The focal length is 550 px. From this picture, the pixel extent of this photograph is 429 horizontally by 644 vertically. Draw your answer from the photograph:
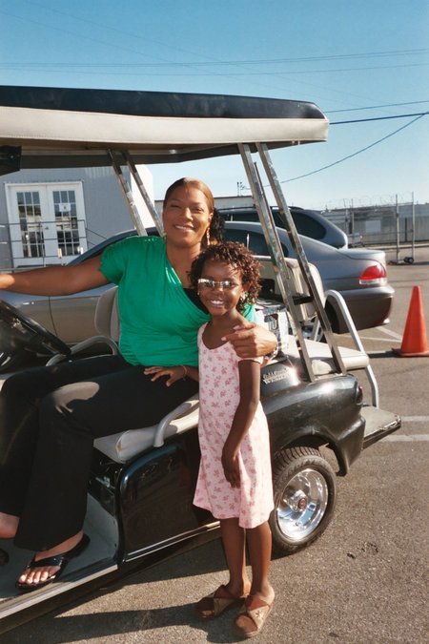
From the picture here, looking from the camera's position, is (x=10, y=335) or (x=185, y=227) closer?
(x=185, y=227)

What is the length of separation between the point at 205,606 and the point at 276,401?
3.04ft

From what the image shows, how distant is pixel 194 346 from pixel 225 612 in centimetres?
114

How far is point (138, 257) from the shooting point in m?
2.53

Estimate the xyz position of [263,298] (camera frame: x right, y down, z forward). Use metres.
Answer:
(0.32, -0.15, 3.59)

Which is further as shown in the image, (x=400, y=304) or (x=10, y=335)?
(x=400, y=304)

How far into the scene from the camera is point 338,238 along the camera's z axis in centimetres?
761

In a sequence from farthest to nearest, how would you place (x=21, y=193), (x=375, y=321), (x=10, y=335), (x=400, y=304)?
(x=21, y=193), (x=400, y=304), (x=375, y=321), (x=10, y=335)

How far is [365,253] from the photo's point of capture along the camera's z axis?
6645mm

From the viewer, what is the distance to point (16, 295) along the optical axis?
6277 millimetres

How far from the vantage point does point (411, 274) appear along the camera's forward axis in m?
15.7

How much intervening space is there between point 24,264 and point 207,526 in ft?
40.6

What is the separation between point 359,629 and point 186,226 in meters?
1.81

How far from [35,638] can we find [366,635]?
1337mm

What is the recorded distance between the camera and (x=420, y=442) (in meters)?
4.00

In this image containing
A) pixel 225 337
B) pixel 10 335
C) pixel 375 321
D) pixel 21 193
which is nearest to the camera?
pixel 225 337

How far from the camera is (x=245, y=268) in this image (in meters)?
2.17

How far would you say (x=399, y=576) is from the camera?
2.55 metres

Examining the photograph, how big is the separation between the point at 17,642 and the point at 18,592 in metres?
0.40

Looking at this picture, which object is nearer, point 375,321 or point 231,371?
point 231,371

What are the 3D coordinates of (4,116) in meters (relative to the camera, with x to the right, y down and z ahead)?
(-0.68, -0.66, 1.79)

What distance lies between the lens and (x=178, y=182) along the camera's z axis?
2.43 meters

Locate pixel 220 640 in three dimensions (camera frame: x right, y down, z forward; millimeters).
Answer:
(25, 1273, 2215)
